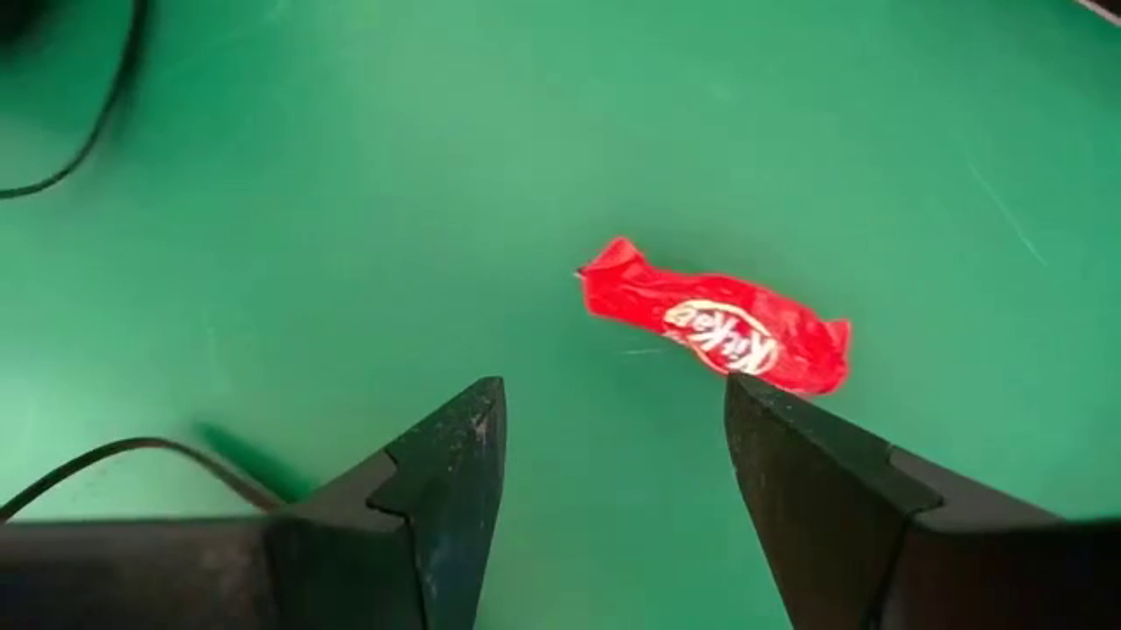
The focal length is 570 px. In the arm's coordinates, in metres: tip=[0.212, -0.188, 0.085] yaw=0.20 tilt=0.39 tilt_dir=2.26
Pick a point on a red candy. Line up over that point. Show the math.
Red candy: at (754, 333)
Where the gripper would land: (640, 362)
Offset right in the picture ≈ 0.035 m
Offset up in the picture ≈ 0.010 m
Picture right, in the arm's axes = (cos(yaw), sin(yaw)) = (cos(0.20), sin(0.20)) = (0.980, 0.199)
Picture up, in the arm's axes = (-sin(yaw), cos(yaw)) = (-0.199, 0.980)
Move = offset right * picture right + offset up * picture up = 0.035 * (0.980, 0.199) + 0.010 * (-0.199, 0.980) = (0.032, 0.017) m
Target = tip + move = (0.212, -0.188) + (0.032, 0.017) = (0.244, -0.171) m
Length of the move = sqrt(0.032^2 + 0.017^2) = 0.036 m
Lined up before moving (within 0.02 m)? 0.036 >= 0.02, so no
